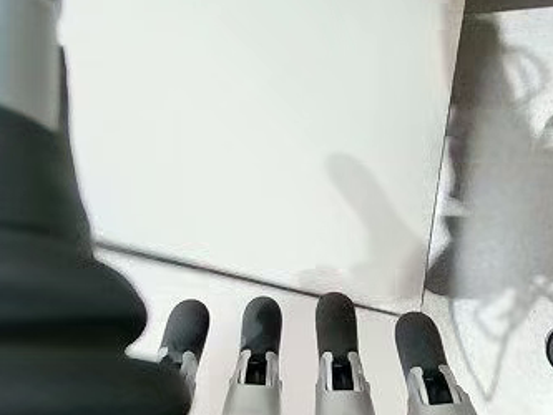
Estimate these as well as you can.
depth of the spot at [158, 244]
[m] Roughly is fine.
About 0.20 m from the camera.
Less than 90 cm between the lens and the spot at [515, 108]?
Yes.
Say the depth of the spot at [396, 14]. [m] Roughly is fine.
The spot at [396, 14] sits about 0.39 m away.
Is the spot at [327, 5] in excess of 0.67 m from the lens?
No.
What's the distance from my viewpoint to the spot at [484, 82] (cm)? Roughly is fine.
Approximately 64 cm.
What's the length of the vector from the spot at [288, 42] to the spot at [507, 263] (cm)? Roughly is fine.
The distance is about 43 cm.
